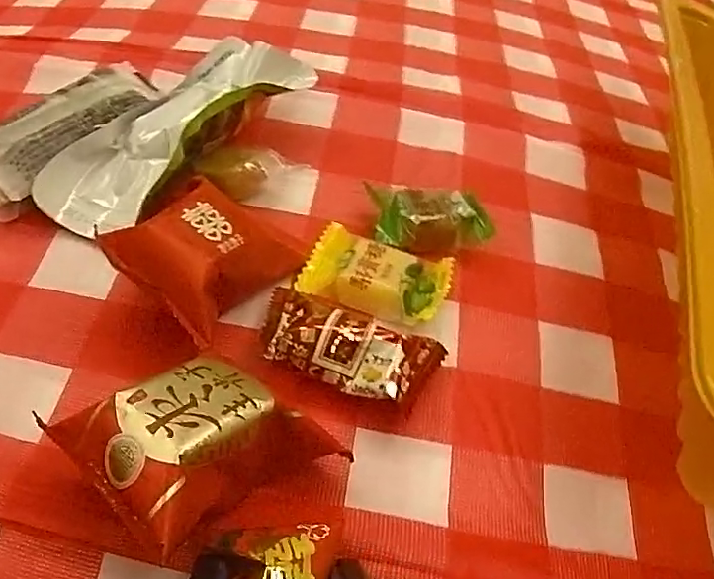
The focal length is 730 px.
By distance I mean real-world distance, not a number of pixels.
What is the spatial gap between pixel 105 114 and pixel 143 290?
0.08 meters

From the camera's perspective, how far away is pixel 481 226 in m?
0.26

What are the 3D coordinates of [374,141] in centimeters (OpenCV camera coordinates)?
(0.8, -6.1, 30.0)

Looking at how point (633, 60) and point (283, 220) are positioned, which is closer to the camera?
point (283, 220)

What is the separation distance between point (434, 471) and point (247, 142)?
15.6cm

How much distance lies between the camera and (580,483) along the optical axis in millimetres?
201

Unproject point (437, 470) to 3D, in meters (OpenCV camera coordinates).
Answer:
(0.022, 0.049, 0.196)

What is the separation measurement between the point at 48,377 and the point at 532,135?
22.7 centimetres

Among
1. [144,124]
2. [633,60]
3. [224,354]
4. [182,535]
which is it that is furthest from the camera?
[633,60]

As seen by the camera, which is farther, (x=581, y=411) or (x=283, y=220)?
(x=283, y=220)

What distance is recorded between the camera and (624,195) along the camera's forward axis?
0.31 meters

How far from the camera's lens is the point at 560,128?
13.01 inches

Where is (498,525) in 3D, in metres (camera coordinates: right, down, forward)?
(0.038, 0.061, 0.186)

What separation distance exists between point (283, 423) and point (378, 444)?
3.7 centimetres

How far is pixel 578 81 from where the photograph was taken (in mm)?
384

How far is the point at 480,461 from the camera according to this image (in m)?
0.20

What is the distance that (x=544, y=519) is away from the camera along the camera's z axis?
190mm

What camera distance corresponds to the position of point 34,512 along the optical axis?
0.17 meters

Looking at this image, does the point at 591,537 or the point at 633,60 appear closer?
the point at 591,537

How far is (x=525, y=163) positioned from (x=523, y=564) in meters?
0.18

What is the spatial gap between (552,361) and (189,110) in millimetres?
150

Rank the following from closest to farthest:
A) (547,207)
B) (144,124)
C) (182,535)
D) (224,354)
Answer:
1. (182,535)
2. (224,354)
3. (144,124)
4. (547,207)

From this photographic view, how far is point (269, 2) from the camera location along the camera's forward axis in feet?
1.30
